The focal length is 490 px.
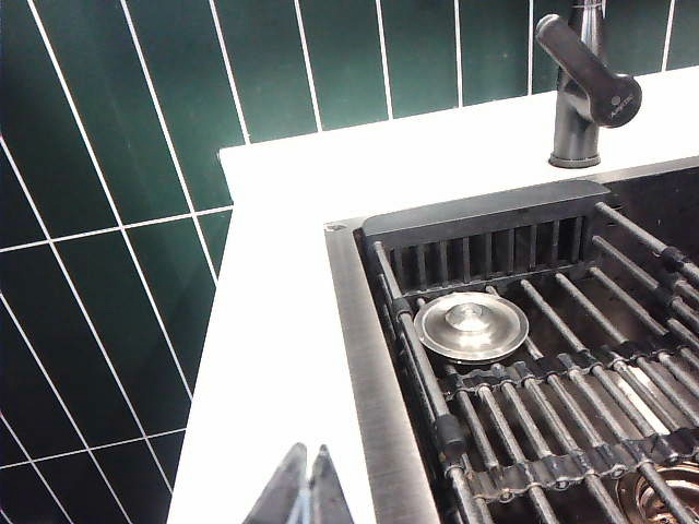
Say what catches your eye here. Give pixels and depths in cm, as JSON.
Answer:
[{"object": "black roll-up rack", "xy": [545, 382], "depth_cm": 34.6}, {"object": "round metal drain lid", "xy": [471, 325], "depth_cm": 37.3}]

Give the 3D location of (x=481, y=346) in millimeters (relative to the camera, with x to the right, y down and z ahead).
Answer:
(89, 61, 360)

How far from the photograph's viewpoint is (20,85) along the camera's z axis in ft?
1.524

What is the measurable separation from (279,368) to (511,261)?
246mm

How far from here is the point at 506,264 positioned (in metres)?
0.442

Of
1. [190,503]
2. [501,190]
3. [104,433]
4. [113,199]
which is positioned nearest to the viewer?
[190,503]

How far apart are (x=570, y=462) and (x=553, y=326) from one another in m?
0.152

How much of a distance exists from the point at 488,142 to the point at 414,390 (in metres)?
0.343

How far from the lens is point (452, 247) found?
0.428 metres

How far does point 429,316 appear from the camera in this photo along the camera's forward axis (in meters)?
0.397

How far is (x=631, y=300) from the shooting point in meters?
0.398

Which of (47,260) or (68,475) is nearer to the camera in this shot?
(47,260)

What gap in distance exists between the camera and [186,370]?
632 millimetres

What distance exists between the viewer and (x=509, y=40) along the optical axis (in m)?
0.510

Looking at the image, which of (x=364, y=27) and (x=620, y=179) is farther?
(x=364, y=27)

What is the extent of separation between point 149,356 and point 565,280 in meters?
0.486

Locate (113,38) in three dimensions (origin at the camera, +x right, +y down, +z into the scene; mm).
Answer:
(-226, -207, 458)

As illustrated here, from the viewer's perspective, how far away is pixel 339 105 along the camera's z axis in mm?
517
